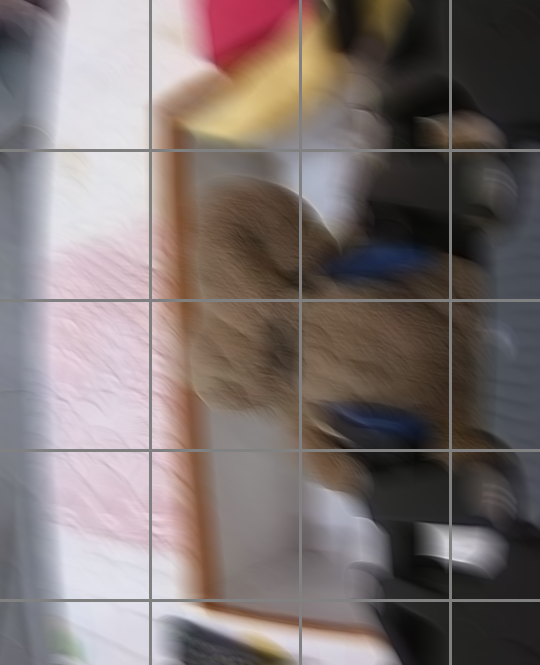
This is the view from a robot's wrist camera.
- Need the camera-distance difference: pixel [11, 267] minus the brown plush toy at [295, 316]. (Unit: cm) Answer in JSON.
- {"value_cm": 117}
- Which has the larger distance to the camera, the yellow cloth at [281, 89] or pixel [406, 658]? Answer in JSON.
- {"value": "yellow cloth at [281, 89]"}
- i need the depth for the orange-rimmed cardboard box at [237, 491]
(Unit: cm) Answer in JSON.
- {"value_cm": 29}
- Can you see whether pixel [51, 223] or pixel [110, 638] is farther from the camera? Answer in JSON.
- {"value": "pixel [51, 223]"}
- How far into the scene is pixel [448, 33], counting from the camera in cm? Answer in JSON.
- {"value_cm": 7}
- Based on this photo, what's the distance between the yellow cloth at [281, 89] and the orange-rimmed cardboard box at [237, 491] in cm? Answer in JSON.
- {"value_cm": 21}
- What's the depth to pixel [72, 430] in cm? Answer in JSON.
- {"value_cm": 49}
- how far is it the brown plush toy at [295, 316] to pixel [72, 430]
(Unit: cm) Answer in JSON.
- {"value_cm": 41}
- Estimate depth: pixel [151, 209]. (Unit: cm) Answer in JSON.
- {"value_cm": 44}
